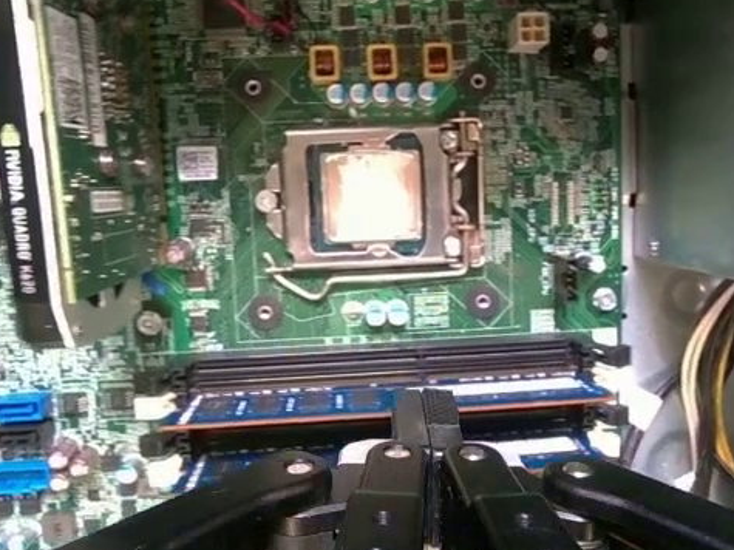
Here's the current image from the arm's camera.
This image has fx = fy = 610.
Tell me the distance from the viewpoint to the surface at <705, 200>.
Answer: Approx. 177 millimeters
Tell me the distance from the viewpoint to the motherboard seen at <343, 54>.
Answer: Approx. 198 millimeters
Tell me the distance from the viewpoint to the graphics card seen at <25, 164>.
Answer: Approx. 131 millimeters
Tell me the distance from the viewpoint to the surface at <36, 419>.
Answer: Approx. 207 millimeters
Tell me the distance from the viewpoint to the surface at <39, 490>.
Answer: Approx. 213 millimeters
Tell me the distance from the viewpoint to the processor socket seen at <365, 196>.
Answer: Approx. 201 millimeters
